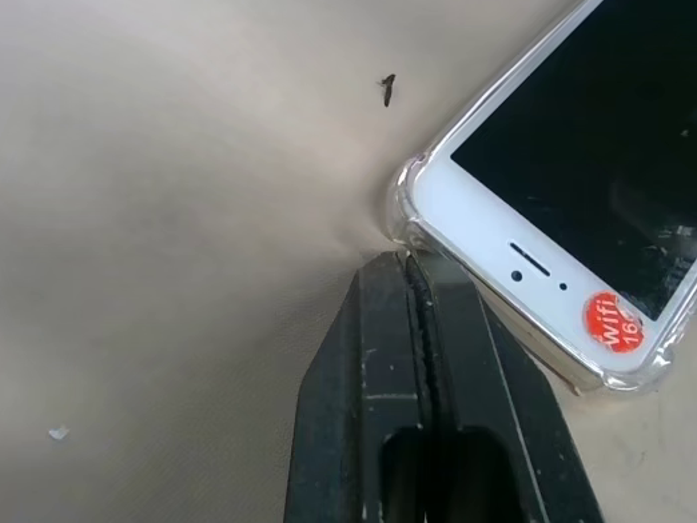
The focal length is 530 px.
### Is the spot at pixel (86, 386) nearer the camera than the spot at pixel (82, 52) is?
yes

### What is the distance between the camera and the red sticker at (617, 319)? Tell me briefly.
The red sticker at (617, 319) appears at a camera distance of 9.8 cm.

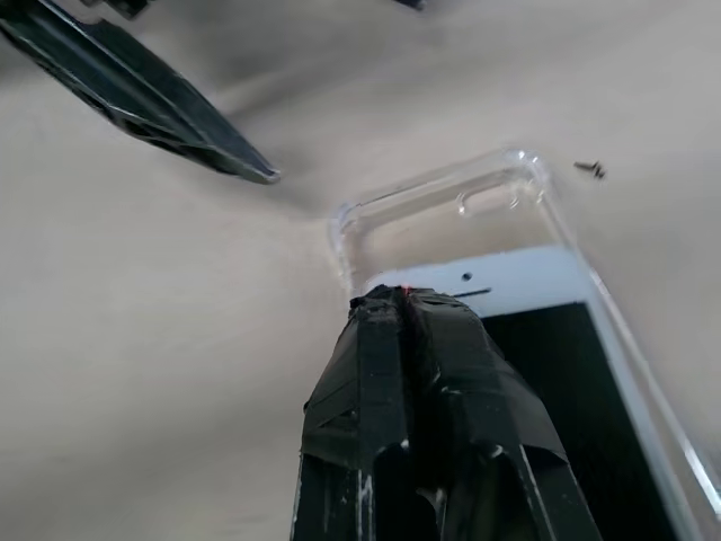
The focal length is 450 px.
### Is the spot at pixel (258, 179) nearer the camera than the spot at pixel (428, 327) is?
no

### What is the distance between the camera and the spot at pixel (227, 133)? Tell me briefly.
The spot at pixel (227, 133) appears at a camera distance of 10.3 cm.

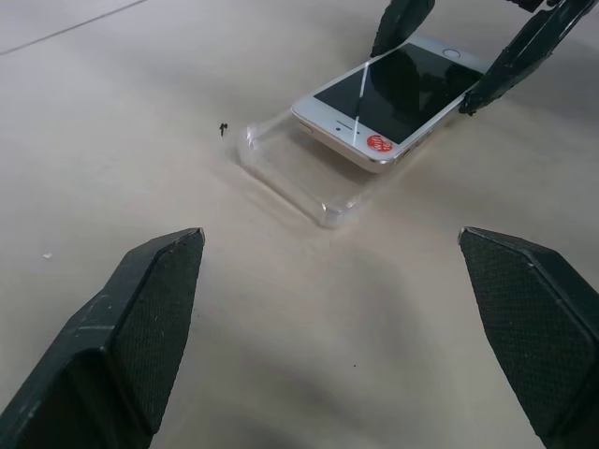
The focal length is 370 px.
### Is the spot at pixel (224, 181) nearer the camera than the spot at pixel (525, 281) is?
no

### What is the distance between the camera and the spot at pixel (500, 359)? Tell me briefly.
The spot at pixel (500, 359) appears at a camera distance of 8.1 cm.

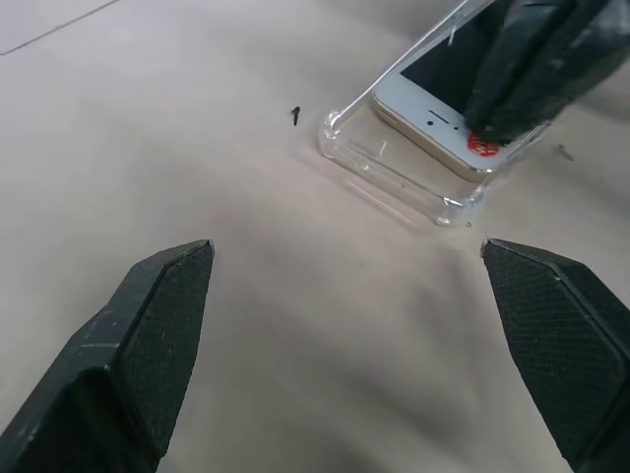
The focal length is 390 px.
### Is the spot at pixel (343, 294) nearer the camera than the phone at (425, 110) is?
yes

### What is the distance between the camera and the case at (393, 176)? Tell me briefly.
The case at (393, 176) appears at a camera distance of 13.1 cm.

